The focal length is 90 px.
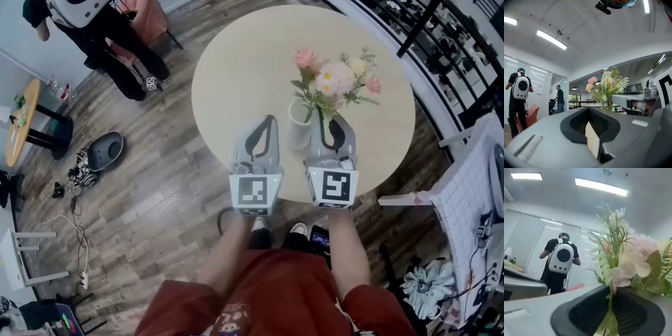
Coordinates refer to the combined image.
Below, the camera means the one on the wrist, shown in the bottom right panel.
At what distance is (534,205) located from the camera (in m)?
3.123

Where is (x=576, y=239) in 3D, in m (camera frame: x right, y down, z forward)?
(-0.340, -0.366, 2.772)

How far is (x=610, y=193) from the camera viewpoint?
8.194ft

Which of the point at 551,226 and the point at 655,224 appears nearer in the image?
the point at 655,224

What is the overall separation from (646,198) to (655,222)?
0.846 metres

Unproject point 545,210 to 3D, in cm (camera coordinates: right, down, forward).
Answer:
(-155.7, -139.2, 306.4)

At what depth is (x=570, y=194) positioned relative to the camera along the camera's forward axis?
303.0cm

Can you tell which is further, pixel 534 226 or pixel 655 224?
pixel 534 226

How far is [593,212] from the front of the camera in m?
2.956

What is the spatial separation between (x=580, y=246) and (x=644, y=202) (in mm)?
2493

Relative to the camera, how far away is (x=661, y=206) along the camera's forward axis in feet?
6.042

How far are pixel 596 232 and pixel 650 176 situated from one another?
7.409 ft

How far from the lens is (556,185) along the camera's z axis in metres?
2.850

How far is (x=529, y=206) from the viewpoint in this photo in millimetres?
3124

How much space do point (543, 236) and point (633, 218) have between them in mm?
3048

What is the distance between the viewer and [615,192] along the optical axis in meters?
1.675
